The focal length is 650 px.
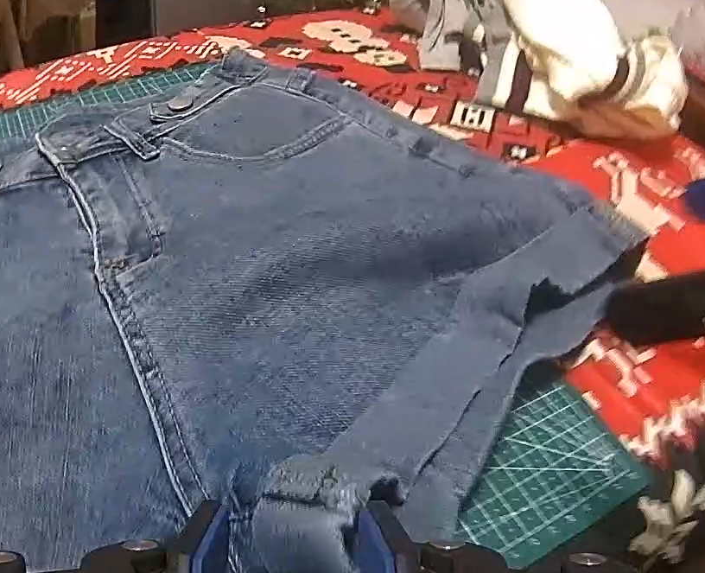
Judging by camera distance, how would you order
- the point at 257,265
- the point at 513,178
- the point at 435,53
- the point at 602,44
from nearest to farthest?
the point at 257,265, the point at 513,178, the point at 602,44, the point at 435,53

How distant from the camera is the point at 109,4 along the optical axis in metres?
1.63

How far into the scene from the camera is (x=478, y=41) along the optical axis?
52.3cm

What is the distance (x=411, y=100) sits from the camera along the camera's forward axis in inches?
19.21

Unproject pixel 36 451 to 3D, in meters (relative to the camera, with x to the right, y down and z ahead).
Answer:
(-0.119, 0.060, 0.217)

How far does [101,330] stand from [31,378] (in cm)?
3.7

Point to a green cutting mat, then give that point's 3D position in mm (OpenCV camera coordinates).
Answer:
(549,465), at (82, 71, 249)

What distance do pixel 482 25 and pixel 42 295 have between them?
0.42 m

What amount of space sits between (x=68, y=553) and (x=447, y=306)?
196mm

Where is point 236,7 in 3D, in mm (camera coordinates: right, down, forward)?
(-314, -809, 1708)

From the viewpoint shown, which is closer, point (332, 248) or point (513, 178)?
point (332, 248)

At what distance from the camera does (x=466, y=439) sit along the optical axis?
0.24 metres

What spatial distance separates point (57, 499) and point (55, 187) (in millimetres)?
201

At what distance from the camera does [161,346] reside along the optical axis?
0.26 meters

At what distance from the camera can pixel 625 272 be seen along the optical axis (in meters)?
0.34

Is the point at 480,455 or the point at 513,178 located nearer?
the point at 480,455

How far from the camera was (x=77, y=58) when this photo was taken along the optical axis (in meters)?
0.53

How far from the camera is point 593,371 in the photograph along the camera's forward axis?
29.1cm
